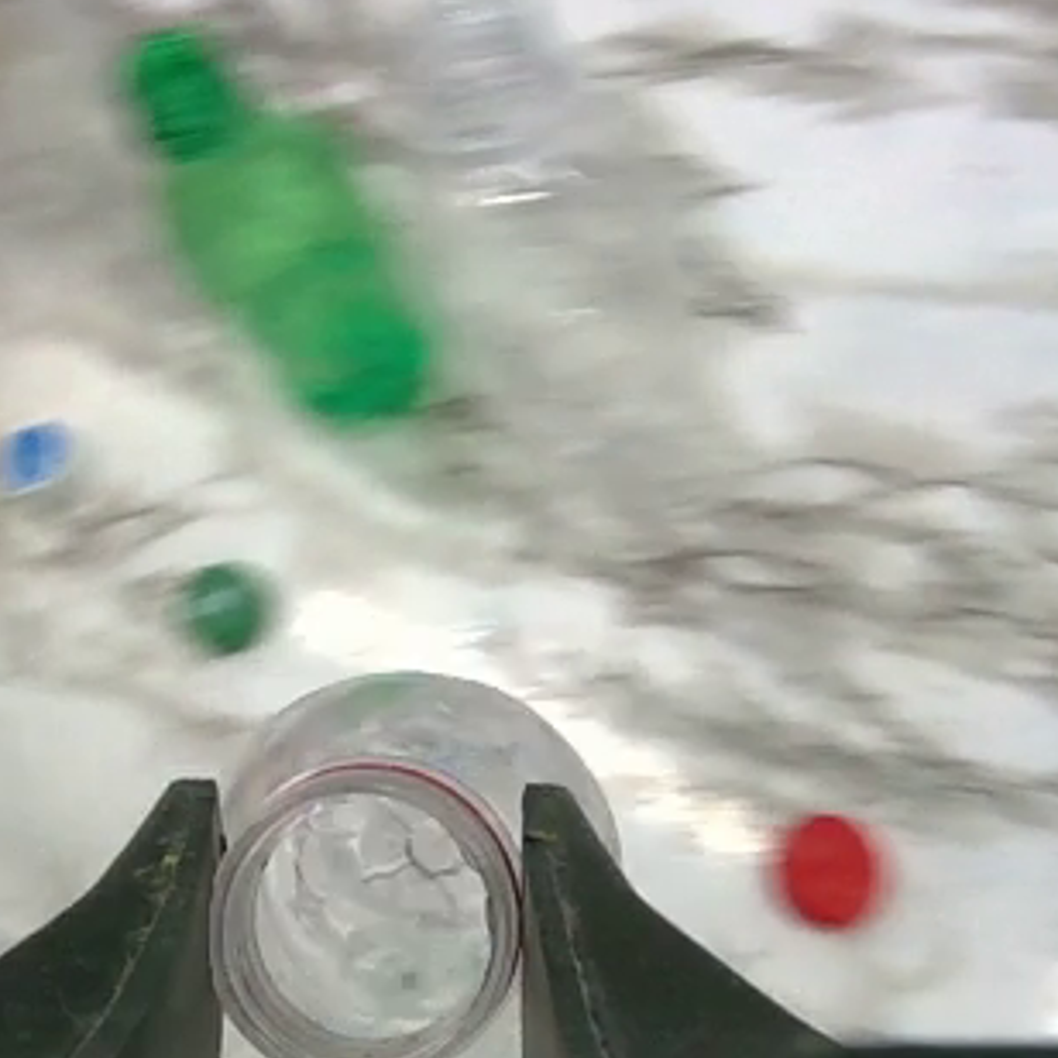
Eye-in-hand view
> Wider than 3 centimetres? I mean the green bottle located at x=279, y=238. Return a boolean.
true
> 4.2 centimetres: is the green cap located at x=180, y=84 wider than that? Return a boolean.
false
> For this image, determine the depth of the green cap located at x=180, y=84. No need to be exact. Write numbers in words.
thirty-four centimetres
